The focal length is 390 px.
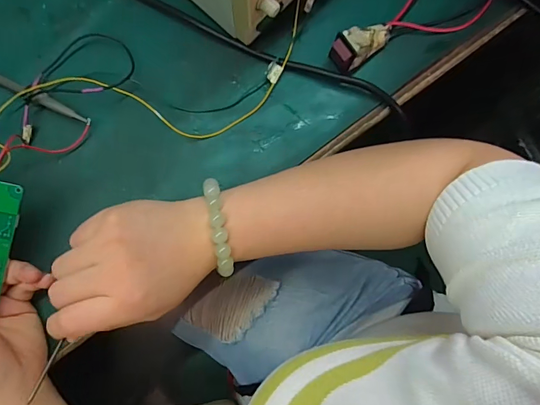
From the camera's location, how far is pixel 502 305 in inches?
7.39

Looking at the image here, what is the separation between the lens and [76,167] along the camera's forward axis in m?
0.34

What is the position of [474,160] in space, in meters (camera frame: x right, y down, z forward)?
(0.139, -0.028, 0.281)

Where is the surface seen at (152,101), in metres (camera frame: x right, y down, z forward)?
(-0.107, -0.093, 0.351)

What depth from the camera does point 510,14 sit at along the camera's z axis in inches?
14.94

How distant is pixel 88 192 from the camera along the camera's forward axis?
1.114ft

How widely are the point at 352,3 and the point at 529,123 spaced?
570 millimetres

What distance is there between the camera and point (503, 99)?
828 mm

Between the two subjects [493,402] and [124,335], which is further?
[124,335]

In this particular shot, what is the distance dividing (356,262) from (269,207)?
0.28 metres

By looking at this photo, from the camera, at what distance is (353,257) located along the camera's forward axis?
52.9 cm

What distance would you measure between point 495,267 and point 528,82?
0.71 m

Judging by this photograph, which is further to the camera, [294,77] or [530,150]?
[530,150]

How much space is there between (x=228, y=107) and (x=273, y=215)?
0.13 meters

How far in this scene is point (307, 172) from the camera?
288 millimetres

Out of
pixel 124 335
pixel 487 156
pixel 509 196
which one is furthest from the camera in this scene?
pixel 124 335

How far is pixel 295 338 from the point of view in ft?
1.55

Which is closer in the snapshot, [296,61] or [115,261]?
[115,261]

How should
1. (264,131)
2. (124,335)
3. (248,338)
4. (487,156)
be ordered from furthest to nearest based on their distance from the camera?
(124,335) → (248,338) → (264,131) → (487,156)

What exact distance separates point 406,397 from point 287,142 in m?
0.22

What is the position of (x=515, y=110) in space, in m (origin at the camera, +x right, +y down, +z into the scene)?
(0.472, -0.178, 0.803)

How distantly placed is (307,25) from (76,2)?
22.2 cm

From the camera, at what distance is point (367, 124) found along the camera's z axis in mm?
359
